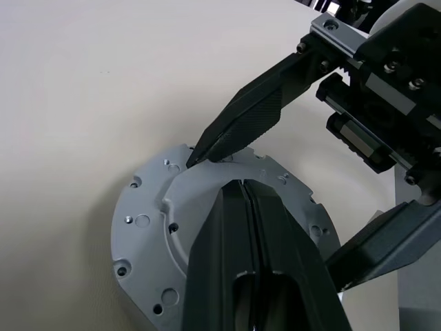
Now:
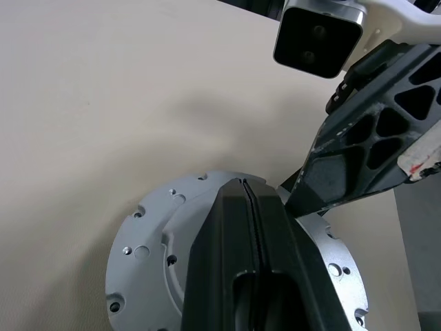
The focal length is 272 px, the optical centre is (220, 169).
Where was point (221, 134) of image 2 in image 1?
hidden
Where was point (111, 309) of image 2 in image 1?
on the gripper
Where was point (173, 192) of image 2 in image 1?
moved
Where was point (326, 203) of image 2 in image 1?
moved
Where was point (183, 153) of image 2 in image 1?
hidden
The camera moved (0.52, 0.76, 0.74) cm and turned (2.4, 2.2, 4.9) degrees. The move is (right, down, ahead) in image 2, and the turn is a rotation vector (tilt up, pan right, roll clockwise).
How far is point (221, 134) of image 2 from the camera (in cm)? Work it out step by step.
In image 1: hidden, so can't triangulate
Depth by eye ~ 21.2 cm
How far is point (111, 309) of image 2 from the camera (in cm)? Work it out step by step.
In image 1: it moves with the camera, so can't triangulate
Depth by eye ~ 9.0 cm
